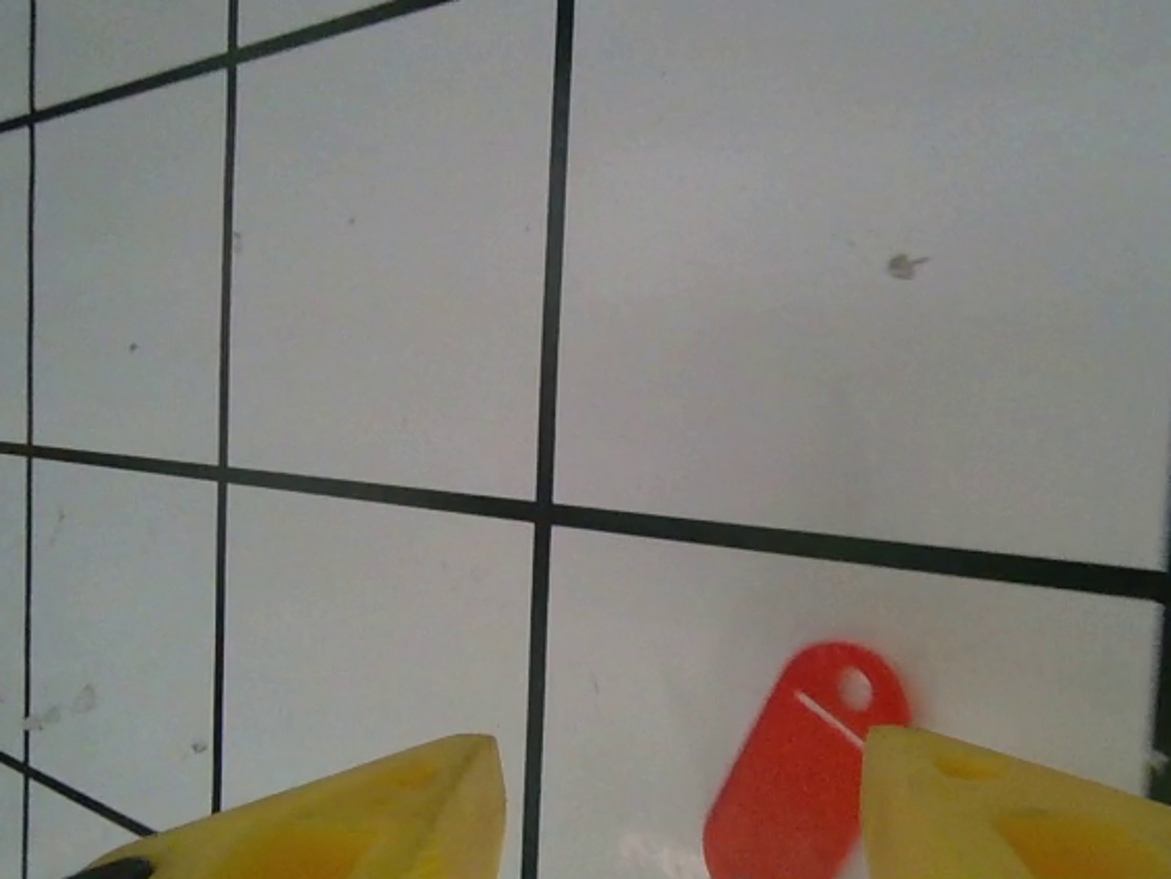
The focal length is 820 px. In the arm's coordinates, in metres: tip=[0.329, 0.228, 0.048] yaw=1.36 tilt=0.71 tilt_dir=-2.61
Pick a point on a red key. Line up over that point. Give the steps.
Red key: at (807, 784)
Where the gripper would land: (799, 702)
Offset right in the image ≈ 0.001 m
Offset up in the image ≈ -0.012 m
Image right, in the arm's axes = (cos(yaw), sin(yaw)) = (cos(1.36), sin(1.36)) = (0.209, 0.978)
Image up, in the arm's axes = (-sin(yaw), cos(yaw)) = (-0.978, 0.209)
Move = offset right × image right + offset up × image up = 0.001 × (0.209, 0.978) + (-0.012) × (-0.978, 0.209) = (0.012, -0.002) m
Goal = tip + move = (0.329, 0.228) + (0.012, -0.002) = (0.341, 0.226) m
Length of the move = √(0.012² + (-0.002)²) = 0.012 m
Lined up already (within 0.02 m)? 0.012 < 0.02, so yes
